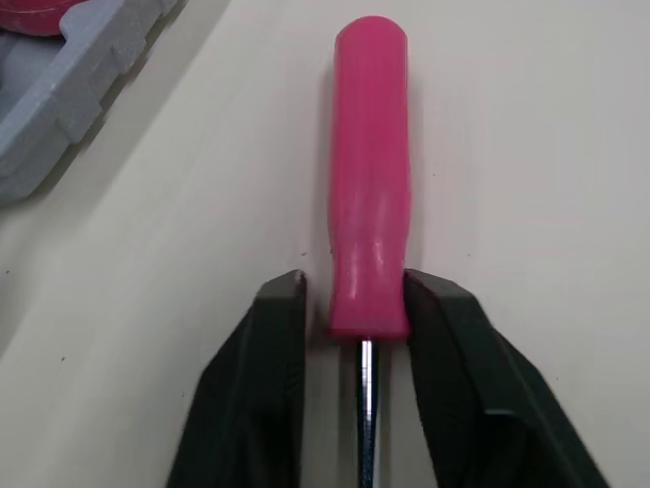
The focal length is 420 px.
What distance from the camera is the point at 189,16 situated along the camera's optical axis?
13.7 cm

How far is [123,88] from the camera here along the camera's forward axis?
12.4cm

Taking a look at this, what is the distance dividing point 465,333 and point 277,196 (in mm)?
64

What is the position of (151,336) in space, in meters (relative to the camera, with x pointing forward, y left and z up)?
(0.099, 0.041, -0.022)

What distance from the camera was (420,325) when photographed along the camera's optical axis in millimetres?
83

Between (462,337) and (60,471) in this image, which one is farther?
(60,471)

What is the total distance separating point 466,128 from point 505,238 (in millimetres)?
35

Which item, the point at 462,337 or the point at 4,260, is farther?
the point at 4,260

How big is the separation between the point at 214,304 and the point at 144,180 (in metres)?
0.041

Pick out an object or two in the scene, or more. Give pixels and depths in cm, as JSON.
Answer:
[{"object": "screwdriver", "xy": [370, 179], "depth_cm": 9.7}]

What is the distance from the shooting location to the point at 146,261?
0.105 metres

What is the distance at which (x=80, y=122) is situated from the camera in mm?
108

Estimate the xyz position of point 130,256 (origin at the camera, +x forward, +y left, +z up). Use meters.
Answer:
(0.106, 0.049, -0.003)

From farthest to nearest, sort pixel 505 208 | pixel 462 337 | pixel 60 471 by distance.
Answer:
pixel 505 208, pixel 60 471, pixel 462 337

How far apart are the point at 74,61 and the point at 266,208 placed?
59 mm

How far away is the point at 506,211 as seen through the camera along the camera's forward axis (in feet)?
0.371

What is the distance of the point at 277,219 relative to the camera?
11.1cm

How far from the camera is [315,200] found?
0.372ft
